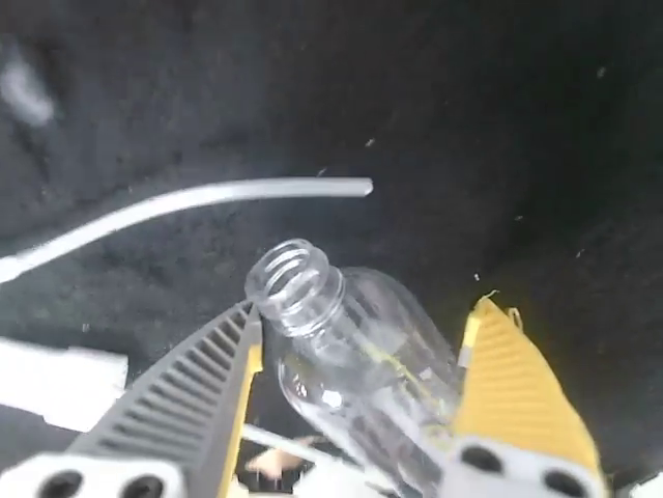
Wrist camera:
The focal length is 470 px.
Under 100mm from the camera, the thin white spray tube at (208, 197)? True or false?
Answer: False
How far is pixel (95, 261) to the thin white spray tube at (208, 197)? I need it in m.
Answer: The distance is about 0.045m.
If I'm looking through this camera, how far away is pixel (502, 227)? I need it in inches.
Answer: Estimated at 5.6in.
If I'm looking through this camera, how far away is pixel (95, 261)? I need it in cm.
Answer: 14.9cm, roughly.
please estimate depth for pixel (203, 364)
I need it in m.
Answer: Maybe 0.104m.
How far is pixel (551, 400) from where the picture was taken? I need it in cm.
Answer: It's about 9.2cm away.
